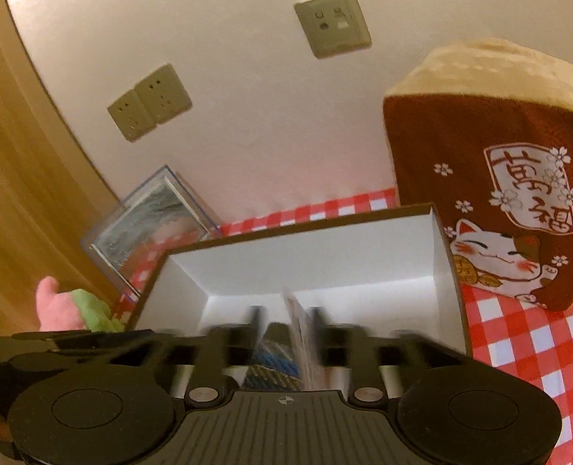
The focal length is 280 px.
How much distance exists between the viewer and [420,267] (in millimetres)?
301

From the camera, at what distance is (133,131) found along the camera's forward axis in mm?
460

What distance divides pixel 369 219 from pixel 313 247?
73 millimetres

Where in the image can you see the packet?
(303, 342)

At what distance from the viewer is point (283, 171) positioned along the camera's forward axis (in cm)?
48.8

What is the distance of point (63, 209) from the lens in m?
0.437

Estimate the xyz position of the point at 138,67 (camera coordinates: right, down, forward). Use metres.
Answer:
(-0.253, -0.288, 0.373)

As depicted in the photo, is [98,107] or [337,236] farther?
[98,107]

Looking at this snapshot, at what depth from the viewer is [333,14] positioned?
0.293 meters

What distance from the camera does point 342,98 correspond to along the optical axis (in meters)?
0.383

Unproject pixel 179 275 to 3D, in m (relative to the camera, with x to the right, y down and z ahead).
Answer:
(-0.155, 0.061, 0.385)

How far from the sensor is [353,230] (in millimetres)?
281

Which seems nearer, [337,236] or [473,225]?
[473,225]

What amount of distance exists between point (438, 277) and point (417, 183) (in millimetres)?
105

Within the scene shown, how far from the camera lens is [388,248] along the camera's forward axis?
0.290 m

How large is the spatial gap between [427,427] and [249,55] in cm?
44.3

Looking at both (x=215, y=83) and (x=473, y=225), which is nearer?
(x=473, y=225)

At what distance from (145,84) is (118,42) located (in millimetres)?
104
